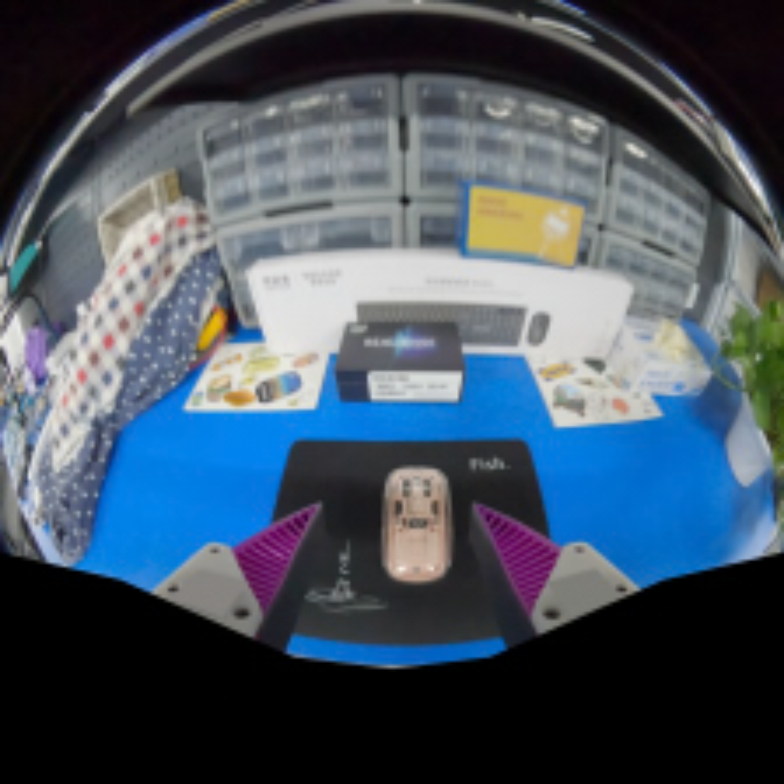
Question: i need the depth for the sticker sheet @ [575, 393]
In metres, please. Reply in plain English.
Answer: The depth is 0.366 m.

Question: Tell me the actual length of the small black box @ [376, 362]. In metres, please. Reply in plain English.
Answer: Approximately 0.143 m.

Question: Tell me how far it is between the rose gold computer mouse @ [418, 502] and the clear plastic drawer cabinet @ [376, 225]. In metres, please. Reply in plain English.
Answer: 0.338 m or so.

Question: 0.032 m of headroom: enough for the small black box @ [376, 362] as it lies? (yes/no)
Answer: no

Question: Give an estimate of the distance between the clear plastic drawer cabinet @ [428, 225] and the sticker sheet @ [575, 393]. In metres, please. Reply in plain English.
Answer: Roughly 0.300 m in a straight line.

